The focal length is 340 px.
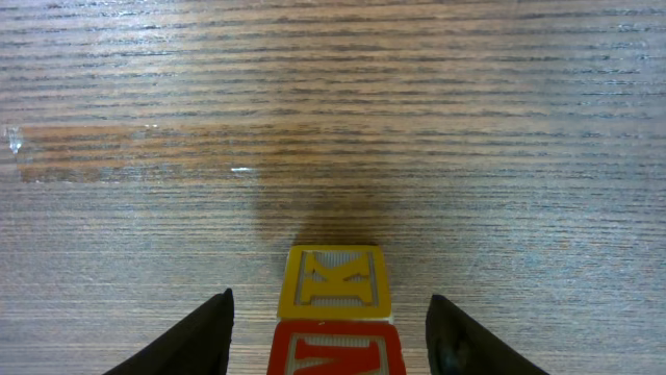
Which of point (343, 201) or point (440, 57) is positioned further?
point (343, 201)

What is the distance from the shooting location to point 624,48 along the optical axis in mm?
80

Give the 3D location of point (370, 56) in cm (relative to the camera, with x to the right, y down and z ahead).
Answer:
(1.0, -3.2, 8.3)

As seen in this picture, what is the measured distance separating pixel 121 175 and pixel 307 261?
2.45 inches

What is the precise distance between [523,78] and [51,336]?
0.20 metres

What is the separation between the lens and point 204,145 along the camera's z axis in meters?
0.10

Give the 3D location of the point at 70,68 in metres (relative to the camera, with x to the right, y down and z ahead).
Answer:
(-0.068, -0.031, 0.087)

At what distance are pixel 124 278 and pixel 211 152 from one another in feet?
0.21

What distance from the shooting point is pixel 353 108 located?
0.294 ft

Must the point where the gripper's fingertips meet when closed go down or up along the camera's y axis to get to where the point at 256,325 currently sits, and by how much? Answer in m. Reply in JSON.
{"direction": "down", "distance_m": 0.019}

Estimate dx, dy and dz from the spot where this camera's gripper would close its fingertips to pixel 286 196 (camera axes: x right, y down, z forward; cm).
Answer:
(-1.3, -3.2, 0.8)

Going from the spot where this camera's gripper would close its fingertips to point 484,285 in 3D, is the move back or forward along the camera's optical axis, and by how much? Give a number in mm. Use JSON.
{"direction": "forward", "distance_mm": 22}

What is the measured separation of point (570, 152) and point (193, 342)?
0.348 ft

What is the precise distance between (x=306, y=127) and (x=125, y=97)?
0.162 feet

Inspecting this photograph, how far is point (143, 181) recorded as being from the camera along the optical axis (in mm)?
103

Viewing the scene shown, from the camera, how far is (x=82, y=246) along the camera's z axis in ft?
0.38

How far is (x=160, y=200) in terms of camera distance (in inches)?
4.15

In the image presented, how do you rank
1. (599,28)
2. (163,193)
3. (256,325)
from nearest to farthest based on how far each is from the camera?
(599,28) → (163,193) → (256,325)

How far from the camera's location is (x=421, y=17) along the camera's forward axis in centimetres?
7.9

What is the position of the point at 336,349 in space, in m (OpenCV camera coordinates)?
(0.002, 0.037, 0.077)

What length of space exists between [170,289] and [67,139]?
60 millimetres

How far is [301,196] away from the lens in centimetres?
10.3

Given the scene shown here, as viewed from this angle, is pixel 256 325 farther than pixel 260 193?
Yes

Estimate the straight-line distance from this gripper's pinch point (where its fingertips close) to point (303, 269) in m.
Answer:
0.01

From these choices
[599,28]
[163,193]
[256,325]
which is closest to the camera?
[599,28]

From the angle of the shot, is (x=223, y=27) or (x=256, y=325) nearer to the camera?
(x=223, y=27)

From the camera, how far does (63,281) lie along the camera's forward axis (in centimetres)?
12.4
